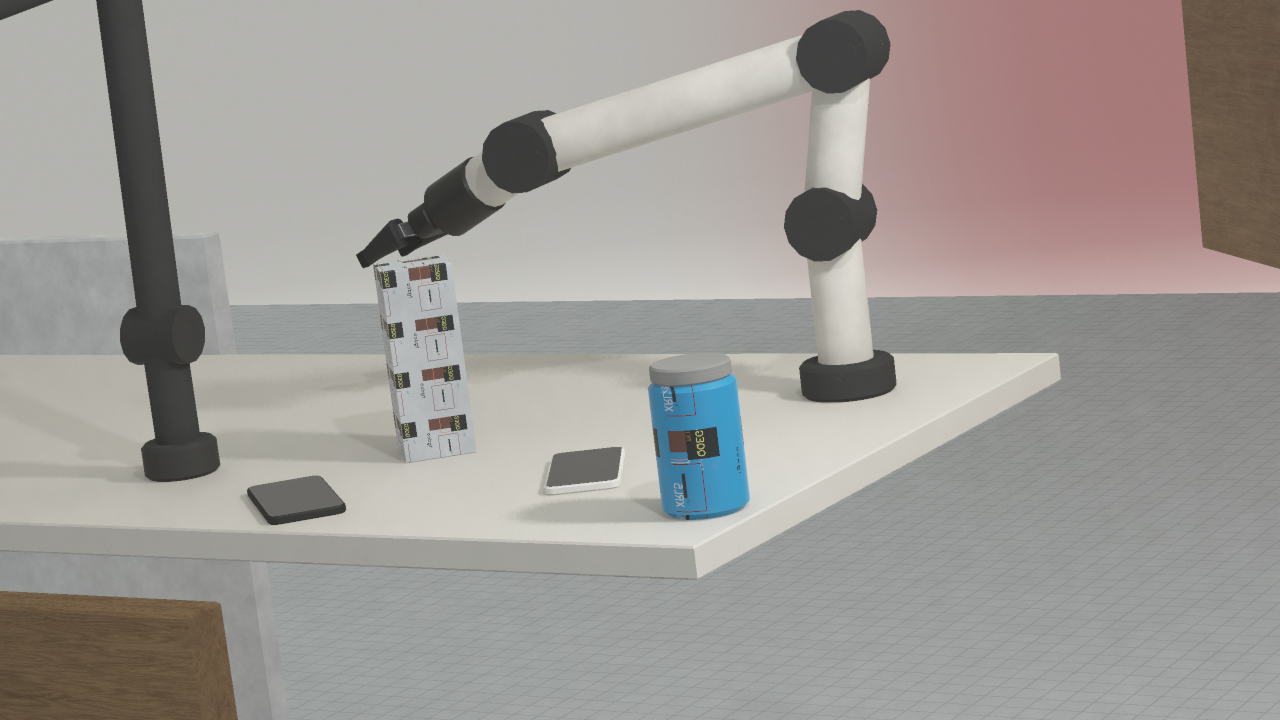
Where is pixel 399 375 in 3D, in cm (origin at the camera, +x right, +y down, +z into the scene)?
(-23.6, 1.5, 316.3)

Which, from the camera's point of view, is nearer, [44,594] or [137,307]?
[137,307]

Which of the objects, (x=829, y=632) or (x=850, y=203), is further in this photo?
(x=829, y=632)

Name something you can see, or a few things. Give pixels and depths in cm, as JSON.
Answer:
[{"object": "phone", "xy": [585, 471], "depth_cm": 301.1}, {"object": "jar", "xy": [698, 436], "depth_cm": 278.6}]

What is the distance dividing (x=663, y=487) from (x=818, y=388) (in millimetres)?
444

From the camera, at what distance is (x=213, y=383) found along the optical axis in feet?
12.262

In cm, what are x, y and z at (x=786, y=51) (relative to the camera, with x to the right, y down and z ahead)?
(14.4, -30.4, 317.5)

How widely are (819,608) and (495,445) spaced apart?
2.106 m

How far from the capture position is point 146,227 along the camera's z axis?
3.192 meters

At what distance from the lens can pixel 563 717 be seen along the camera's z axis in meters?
4.822

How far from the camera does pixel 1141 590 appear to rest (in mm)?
5128

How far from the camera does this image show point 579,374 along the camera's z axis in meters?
3.527

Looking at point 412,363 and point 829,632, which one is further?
point 829,632

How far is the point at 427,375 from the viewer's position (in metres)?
3.168

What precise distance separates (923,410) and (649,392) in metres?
0.424

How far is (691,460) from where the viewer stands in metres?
2.791

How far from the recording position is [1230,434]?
6107 mm

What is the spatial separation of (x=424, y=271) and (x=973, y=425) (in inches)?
22.02
